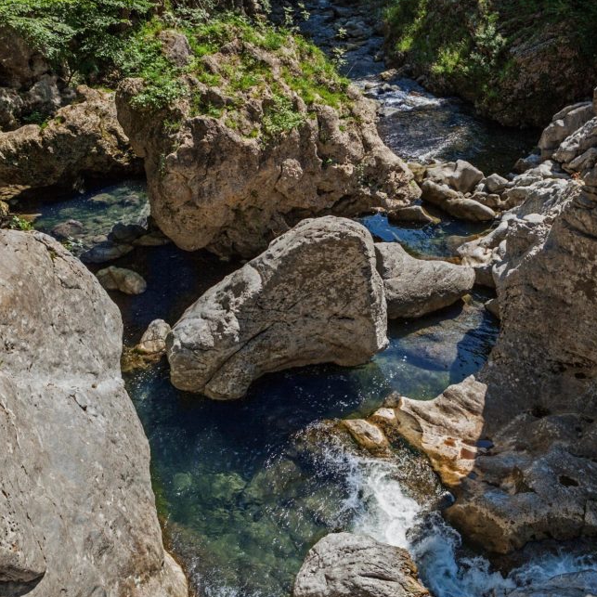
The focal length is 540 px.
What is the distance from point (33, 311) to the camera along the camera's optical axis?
6.30 metres

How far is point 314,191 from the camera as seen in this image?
1357cm

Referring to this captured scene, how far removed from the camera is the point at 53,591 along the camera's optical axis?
5259mm

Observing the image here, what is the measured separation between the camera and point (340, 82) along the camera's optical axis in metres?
14.4

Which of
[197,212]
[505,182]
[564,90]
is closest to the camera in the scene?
[197,212]

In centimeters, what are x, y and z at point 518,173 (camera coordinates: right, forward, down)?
(783, 1944, -446)

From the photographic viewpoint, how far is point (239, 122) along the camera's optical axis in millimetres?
12068

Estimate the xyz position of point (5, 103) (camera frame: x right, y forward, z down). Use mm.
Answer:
(-8777, 16280, -5830)

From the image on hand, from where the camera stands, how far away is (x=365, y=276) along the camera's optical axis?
1079 cm

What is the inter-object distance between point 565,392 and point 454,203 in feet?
27.4

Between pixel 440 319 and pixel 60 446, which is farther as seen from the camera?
pixel 440 319

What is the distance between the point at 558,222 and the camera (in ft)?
32.0

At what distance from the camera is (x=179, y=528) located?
8744 millimetres

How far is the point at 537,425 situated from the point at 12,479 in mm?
8247

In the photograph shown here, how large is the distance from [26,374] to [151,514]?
9.05ft

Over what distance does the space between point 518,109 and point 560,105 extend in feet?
5.39

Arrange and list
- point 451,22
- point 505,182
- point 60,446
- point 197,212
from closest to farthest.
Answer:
point 60,446, point 197,212, point 505,182, point 451,22

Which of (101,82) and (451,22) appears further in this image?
(451,22)

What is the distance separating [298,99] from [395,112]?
1296cm

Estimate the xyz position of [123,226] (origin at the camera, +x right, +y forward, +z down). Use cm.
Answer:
(-476, 1475, -196)

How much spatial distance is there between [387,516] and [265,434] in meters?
2.70

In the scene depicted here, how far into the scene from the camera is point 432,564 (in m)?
8.06

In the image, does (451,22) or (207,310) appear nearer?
(207,310)
